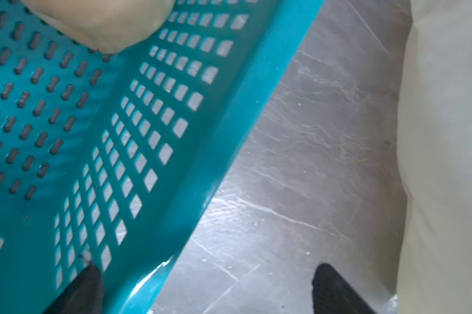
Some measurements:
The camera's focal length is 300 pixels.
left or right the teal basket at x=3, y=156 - left
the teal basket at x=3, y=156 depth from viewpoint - 0.170 m
